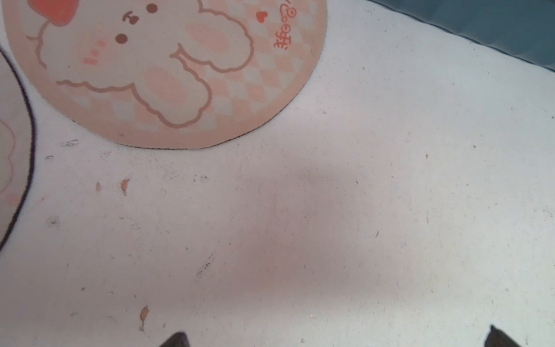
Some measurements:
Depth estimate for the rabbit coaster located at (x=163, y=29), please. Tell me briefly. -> Looks like 194mm.
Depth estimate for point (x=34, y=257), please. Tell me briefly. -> Looks like 168mm.
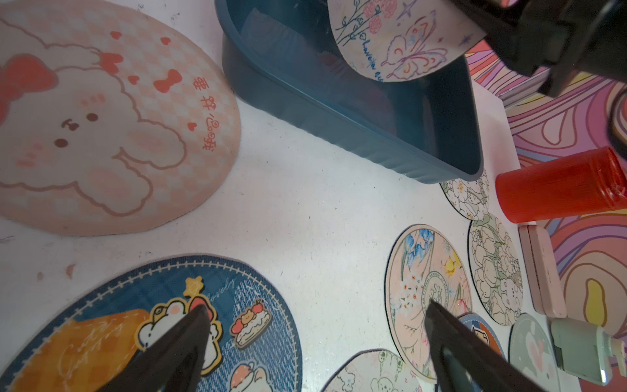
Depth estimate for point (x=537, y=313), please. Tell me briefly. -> Looks like 428mm.
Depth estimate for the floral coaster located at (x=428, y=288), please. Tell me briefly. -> Looks like 291mm.
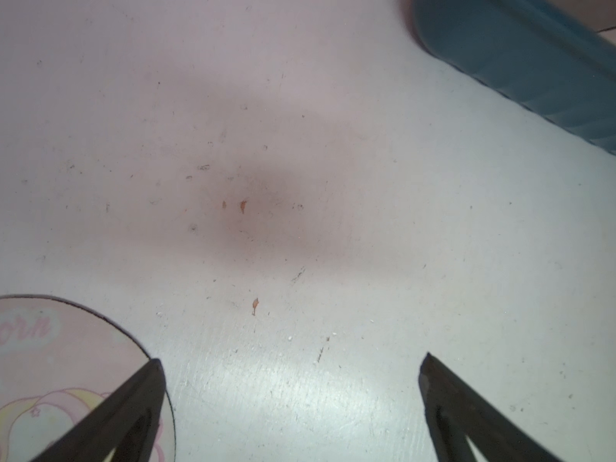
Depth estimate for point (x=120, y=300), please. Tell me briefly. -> Looks like 155mm.
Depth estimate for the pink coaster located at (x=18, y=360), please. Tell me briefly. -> Looks like 142mm.
